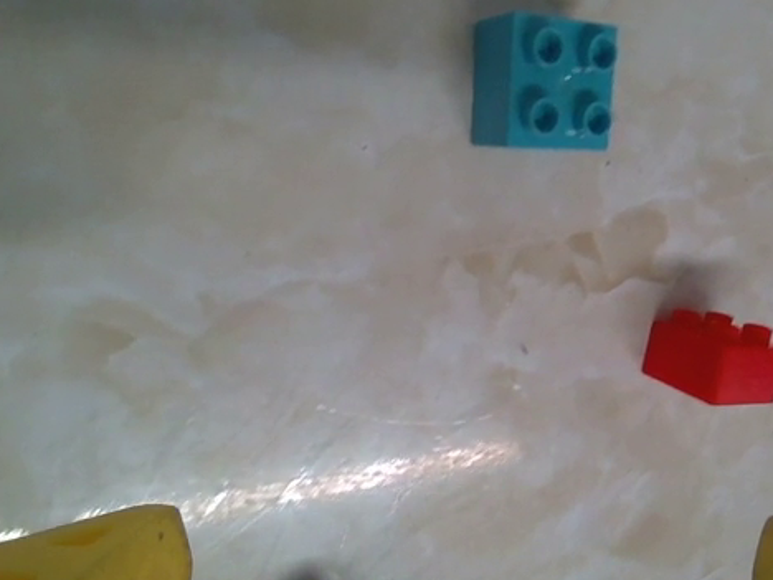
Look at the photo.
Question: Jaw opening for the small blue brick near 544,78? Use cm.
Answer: I'd estimate 3.6 centimeters.

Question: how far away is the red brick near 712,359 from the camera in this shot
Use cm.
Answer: 20.2 centimeters, roughly.

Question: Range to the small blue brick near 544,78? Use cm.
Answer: Roughly 15.9 centimeters from the viewpoint.

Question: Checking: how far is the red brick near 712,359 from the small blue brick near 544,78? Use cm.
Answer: About 10.2 centimeters.

